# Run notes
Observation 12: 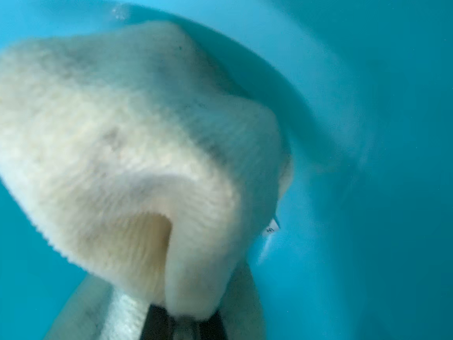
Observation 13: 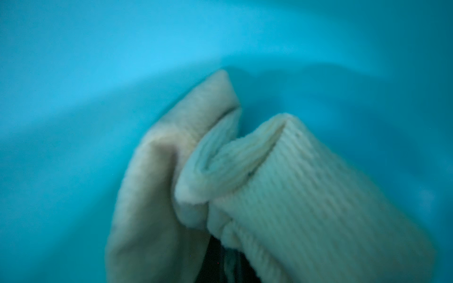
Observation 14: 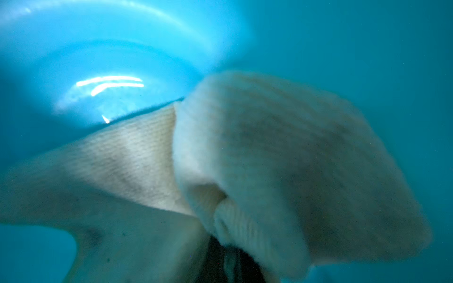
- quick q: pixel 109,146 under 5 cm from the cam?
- No
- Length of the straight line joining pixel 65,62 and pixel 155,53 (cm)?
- Roughly 3.5 cm
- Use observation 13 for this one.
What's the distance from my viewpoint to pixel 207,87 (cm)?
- Roughly 7.4 cm
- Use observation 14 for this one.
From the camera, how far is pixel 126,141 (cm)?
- Roughly 7.8 cm
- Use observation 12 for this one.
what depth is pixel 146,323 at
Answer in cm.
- Roughly 7.9 cm
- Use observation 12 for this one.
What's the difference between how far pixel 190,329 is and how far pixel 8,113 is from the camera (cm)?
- Roughly 2.6 cm
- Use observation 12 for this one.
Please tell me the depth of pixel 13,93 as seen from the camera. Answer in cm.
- Roughly 5.6 cm
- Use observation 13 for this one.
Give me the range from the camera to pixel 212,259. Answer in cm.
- Roughly 7.5 cm
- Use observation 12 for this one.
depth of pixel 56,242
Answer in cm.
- Roughly 7.3 cm
